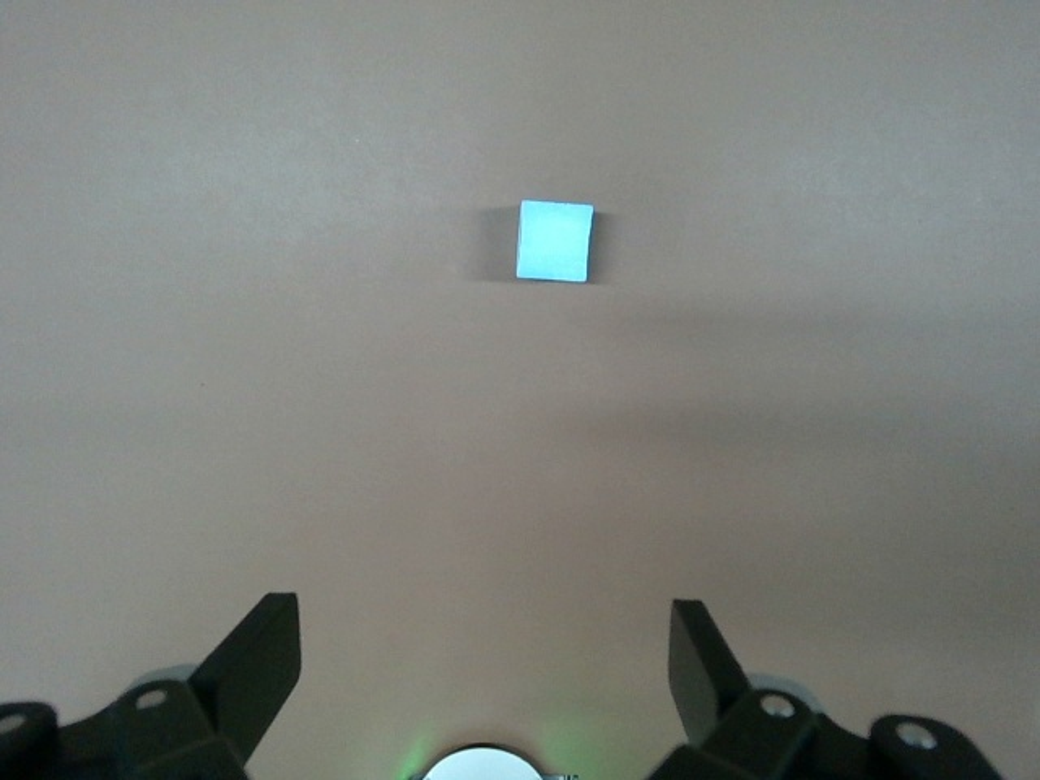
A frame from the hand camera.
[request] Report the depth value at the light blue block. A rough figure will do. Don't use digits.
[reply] fifty-one centimetres
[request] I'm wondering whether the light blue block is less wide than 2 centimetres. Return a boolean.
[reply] false
